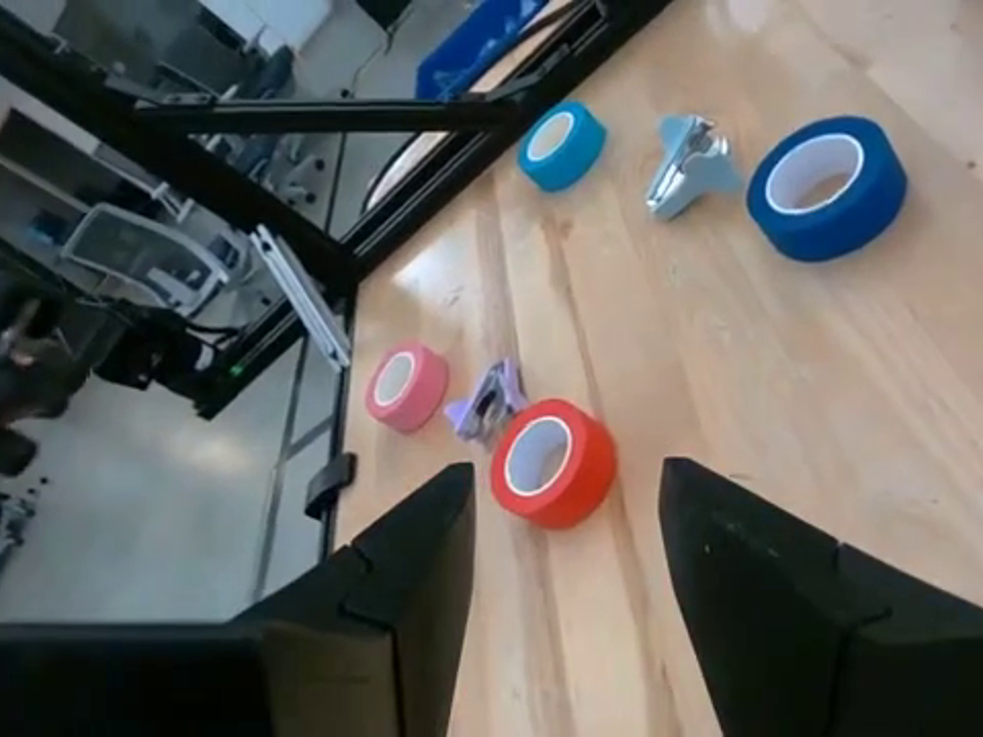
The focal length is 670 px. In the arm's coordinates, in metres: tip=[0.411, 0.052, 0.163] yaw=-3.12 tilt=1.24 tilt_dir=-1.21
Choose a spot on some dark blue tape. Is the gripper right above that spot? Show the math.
Dark blue tape: at (816, 236)
Spot straight below the gripper: (922, 703)
Gap right in the image ≈ 0.036 m (measured in the arm's xy plane; from this camera angle, the point appears left of the landing spot)
Gap up in the image ≈ 0.172 m
Image right, in the arm's axes = (cos(yaw), sin(yaw)) = (cos(-3.12), sin(-3.12)) = (-1.000, -0.022)
Image up, in the arm's axes = (-sin(yaw), cos(yaw)) = (0.022, -1.000)
Move = gap right · image right + gap up · image up = 0.036 · (-1.000, -0.022) + 0.172 · (0.022, -1.000) = (-0.032, -0.173) m
Goal = tip + move = (0.411, 0.052) + (-0.032, -0.173) = (0.379, -0.121) m
Distance to move = √((-0.032)² + (-0.173)²) = 0.176 m
Lined up (within 0.02 m)? 0.176 ≥ 0.02, so no
